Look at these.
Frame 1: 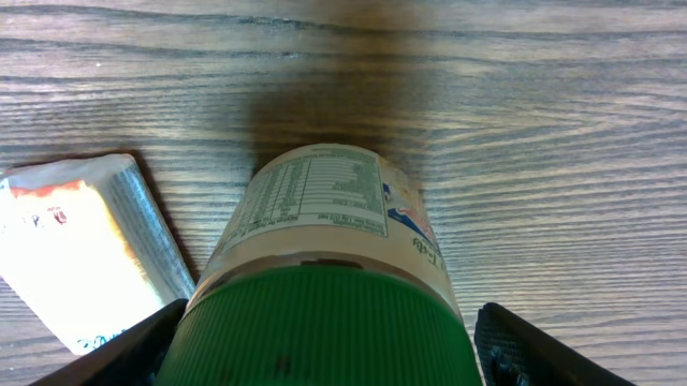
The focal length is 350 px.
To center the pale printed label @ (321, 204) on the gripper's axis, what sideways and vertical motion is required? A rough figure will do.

Left: 4 mm, then up: 33 mm

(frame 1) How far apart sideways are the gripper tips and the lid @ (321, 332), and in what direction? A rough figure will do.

Left: 3 mm

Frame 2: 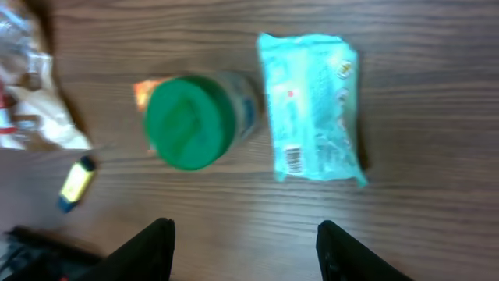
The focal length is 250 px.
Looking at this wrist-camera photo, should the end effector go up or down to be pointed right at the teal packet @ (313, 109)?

Up

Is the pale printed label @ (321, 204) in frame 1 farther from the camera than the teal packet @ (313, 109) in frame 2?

No

